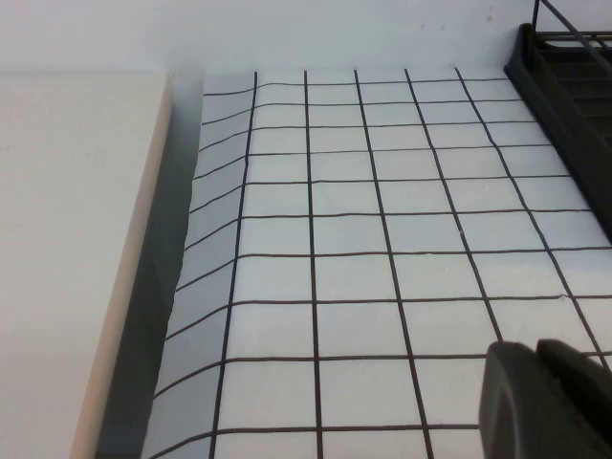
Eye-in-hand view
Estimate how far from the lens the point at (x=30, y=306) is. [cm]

31.3 cm from the camera.

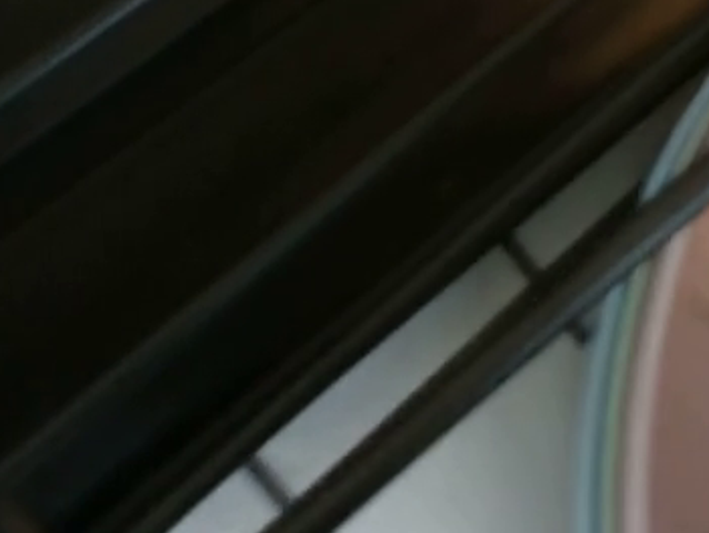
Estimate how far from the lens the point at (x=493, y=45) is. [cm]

18.6 cm from the camera.

